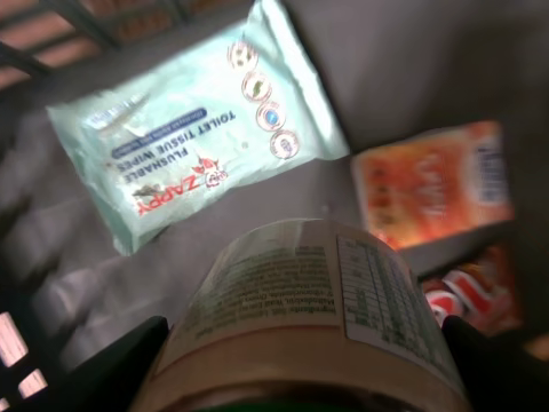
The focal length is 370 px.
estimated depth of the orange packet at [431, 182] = 19 cm
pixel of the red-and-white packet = [467, 291]
